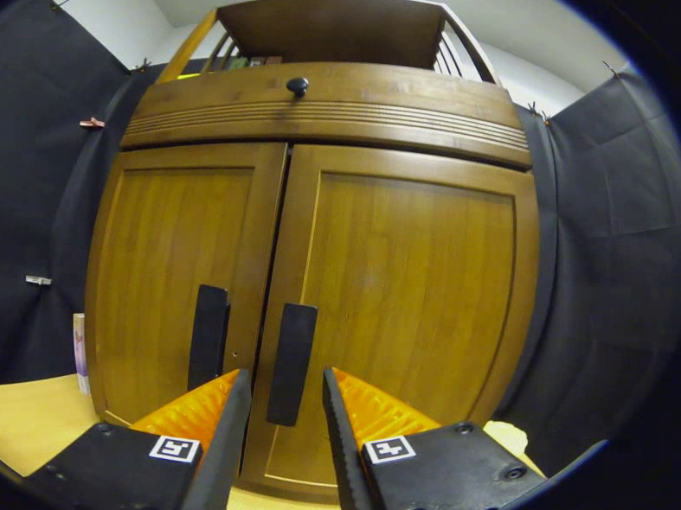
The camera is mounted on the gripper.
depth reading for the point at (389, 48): 21.8 in.
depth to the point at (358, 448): 2.9 in.
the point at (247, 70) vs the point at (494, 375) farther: The point at (247, 70).
